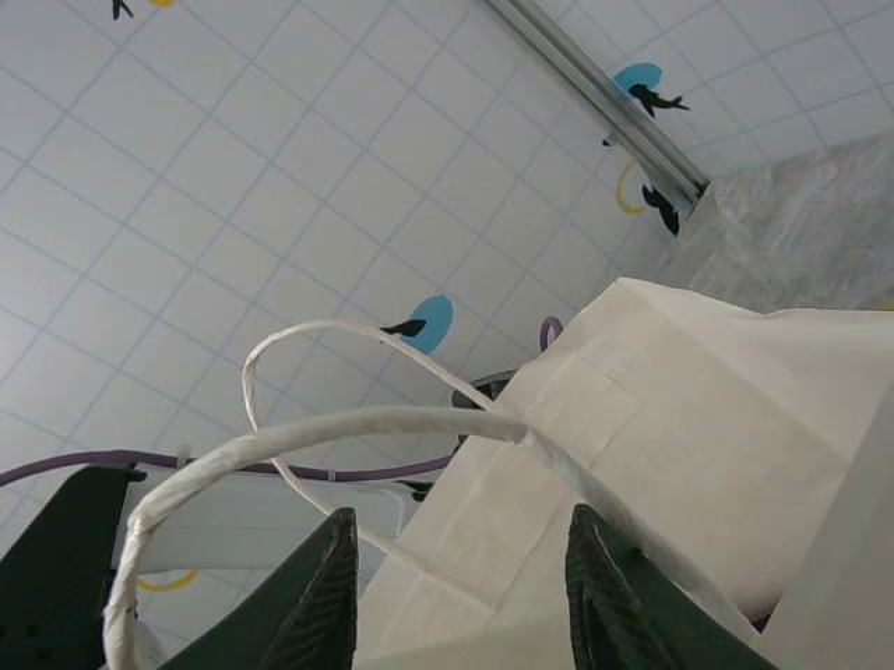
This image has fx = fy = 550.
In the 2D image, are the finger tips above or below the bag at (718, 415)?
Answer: below
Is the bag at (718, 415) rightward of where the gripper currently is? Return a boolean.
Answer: true
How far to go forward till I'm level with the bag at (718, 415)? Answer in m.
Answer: about 0.126m
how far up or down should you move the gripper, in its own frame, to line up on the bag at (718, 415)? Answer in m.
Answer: down by 0.060m
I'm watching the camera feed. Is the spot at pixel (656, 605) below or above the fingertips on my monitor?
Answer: below
